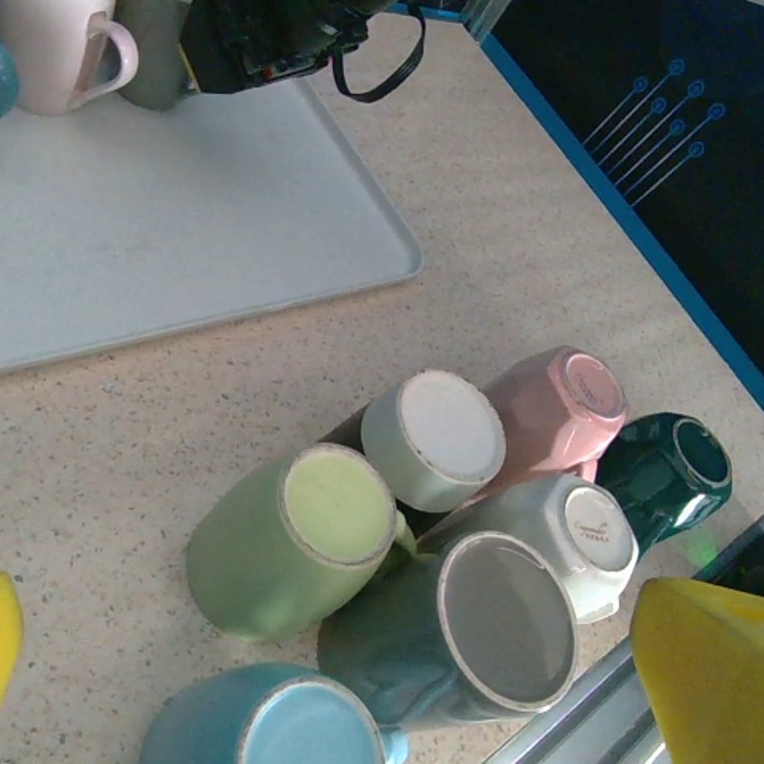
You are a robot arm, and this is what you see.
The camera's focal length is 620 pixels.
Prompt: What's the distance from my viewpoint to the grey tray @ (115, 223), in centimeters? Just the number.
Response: 42.3

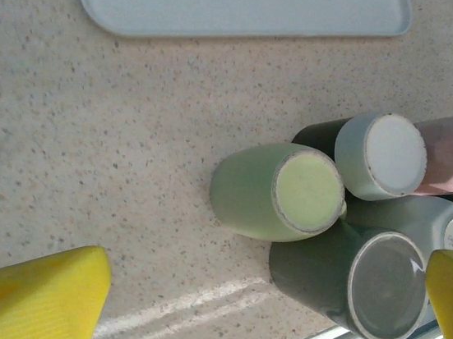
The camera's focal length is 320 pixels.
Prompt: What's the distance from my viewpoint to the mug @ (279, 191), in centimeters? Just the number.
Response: 20.6

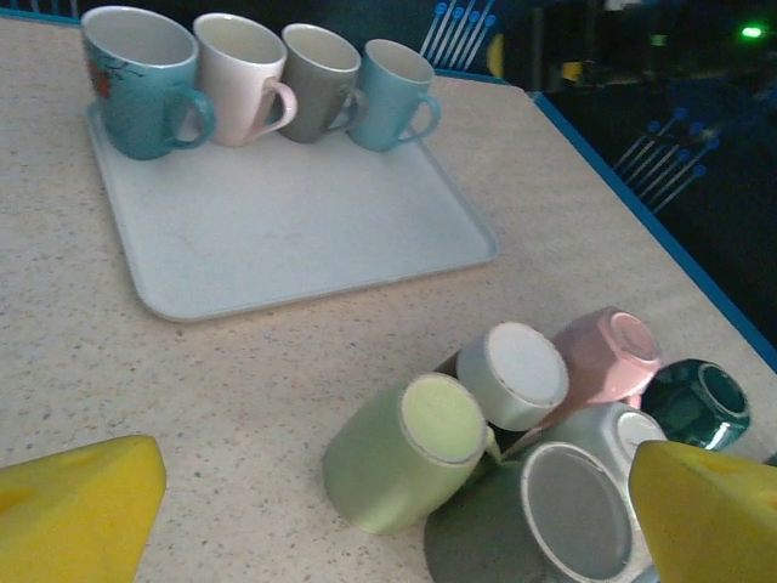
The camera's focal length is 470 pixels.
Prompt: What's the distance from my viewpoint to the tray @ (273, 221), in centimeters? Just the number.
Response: 44.8

